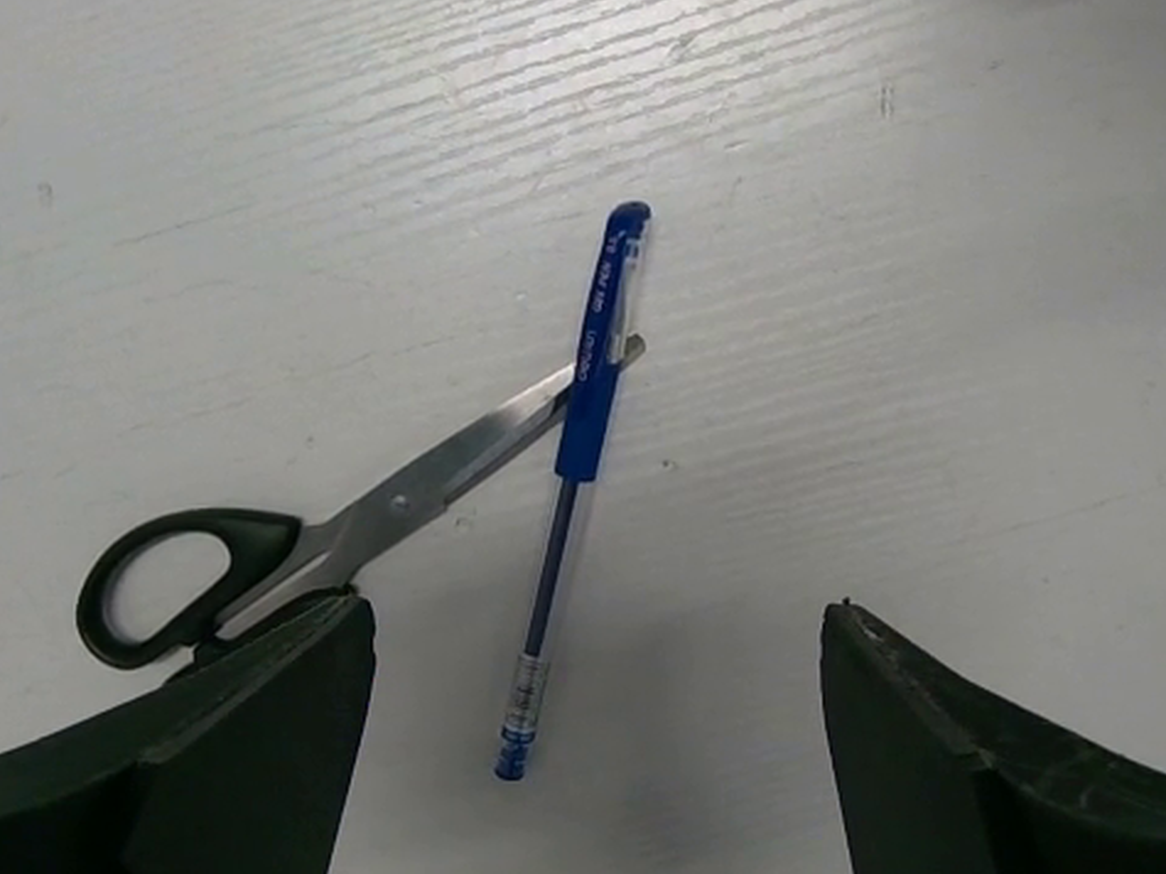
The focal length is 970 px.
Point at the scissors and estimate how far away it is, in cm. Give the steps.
Position in the image: (283, 556)
Opposite edges: (76, 619), (512, 459)
Span in the image = sqrt((512 - 76)^2 + (619 - 459)^2) = 464 px
Physical span: about 11.8 cm
Depth = focal length * physical span / span in the image = 970 * 11.8 / 464 = 24.7 cm
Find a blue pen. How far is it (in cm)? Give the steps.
Position in the image: (605, 327)
Opposite edges: (516, 779), (629, 206)
Span in the image = sqrt((629 - 516)^2 + (779 - 206)^2) = 584 px
Physical span: about 14.8 cm
Depth = focal length * physical span / span in the image = 970 * 14.8 / 584 = 24.6 cm
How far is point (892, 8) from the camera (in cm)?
21.7
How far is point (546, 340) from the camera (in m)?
0.234
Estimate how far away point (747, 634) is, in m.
0.253
